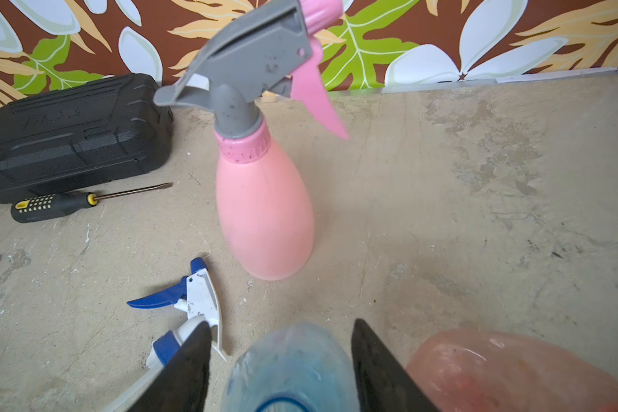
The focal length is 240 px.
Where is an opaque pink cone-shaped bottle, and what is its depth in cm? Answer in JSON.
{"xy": [263, 199], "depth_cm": 15.5}
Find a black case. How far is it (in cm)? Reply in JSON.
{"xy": [66, 140], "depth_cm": 28.3}
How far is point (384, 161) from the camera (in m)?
0.295
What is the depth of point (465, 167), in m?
0.276
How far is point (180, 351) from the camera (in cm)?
7.7
